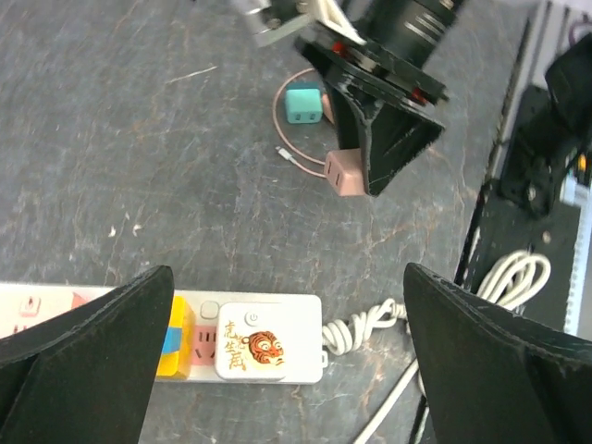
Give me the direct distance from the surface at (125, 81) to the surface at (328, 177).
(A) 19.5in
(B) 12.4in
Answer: (B)
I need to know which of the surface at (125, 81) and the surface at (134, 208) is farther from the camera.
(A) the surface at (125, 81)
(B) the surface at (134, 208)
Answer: (A)
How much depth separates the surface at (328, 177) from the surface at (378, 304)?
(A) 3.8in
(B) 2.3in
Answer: (B)
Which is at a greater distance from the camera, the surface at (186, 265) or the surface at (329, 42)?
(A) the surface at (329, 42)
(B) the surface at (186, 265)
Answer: (B)
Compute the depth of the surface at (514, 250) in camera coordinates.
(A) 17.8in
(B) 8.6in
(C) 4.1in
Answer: (A)
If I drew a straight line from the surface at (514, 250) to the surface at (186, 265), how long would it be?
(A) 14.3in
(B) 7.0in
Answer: (A)
